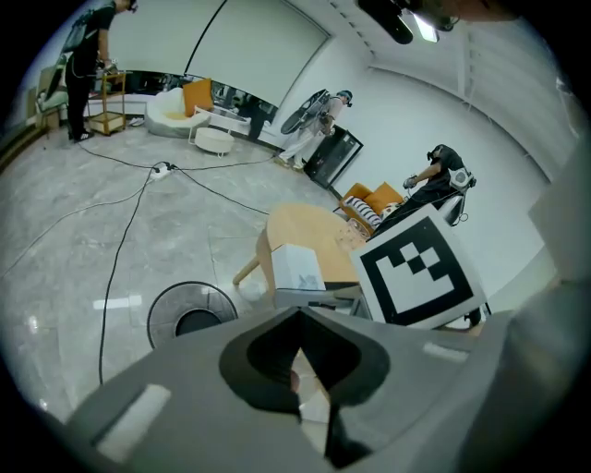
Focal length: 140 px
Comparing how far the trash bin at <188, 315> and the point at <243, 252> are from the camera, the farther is the point at <243, 252>.
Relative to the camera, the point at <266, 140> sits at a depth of 238 centimetres.
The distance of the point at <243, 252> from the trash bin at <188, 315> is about 43 centimetres.
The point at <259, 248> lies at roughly 41 centimetres from the camera.
